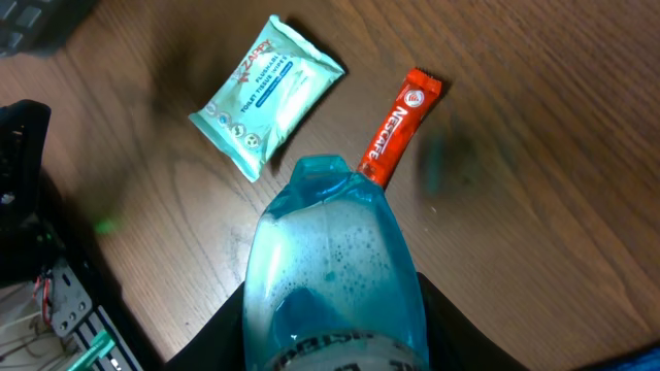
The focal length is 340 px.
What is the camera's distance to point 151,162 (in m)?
0.36

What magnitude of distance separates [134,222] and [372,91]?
11.51 inches

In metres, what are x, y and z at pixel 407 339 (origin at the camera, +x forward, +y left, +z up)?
(0.065, -0.016, -0.031)

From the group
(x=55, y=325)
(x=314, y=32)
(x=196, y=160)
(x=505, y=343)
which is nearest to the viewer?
(x=505, y=343)

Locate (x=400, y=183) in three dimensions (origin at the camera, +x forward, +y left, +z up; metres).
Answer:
(0.282, -0.062, 0.000)

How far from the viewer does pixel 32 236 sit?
0.37 metres

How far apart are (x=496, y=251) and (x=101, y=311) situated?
1.326ft

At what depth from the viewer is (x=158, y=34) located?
35.1 cm

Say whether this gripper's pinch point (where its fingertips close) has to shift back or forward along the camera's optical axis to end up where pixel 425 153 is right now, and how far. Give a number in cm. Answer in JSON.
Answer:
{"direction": "forward", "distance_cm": 18.1}

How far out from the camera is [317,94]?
28.1 centimetres

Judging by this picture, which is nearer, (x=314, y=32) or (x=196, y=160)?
(x=314, y=32)

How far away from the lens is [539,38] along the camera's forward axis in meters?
0.25

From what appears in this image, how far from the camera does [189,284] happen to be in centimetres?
35.0

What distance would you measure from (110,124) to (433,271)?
0.37 metres

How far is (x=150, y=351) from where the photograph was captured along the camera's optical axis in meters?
0.37

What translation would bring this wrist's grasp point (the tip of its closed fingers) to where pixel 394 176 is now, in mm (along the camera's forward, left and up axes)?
(189, -57, 41)

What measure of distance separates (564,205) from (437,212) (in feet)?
0.30

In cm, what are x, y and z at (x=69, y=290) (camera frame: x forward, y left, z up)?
(36.9, 28.7, -11.8)

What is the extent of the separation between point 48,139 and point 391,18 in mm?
421

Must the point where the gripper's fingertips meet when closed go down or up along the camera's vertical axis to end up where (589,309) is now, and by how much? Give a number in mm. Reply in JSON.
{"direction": "down", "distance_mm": 58}

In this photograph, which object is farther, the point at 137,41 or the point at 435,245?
the point at 137,41

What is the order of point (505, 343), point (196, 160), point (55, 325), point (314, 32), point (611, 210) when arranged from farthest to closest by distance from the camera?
point (55, 325) → point (196, 160) → point (314, 32) → point (505, 343) → point (611, 210)

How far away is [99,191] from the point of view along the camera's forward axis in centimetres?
38.3

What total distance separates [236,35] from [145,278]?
27.7cm

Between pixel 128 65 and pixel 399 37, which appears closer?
pixel 399 37

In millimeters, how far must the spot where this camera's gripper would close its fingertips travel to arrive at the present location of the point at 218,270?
273

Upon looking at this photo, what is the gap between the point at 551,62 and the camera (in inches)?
9.71
